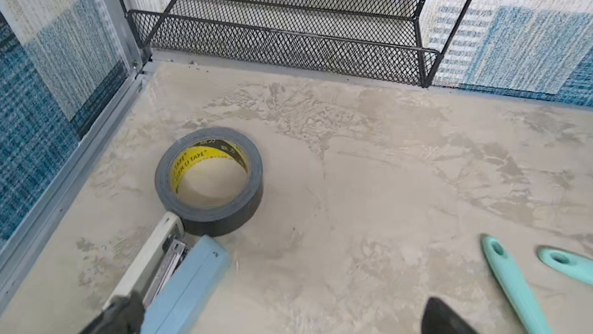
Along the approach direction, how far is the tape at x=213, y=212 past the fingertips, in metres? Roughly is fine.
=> Around 0.16 metres forward.
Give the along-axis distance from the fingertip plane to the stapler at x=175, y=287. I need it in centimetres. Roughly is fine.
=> 10 centimetres or so.
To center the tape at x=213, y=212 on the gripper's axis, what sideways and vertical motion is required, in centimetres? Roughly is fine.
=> Aligning the claw with the tape at x=213, y=212 in the end effector's frame takes 6 centimetres to the left and 10 centimetres down.
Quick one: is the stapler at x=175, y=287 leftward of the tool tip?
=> yes
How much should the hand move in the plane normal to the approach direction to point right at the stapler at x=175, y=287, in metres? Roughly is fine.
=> Shift 0.08 metres to the left and 0.11 metres down.
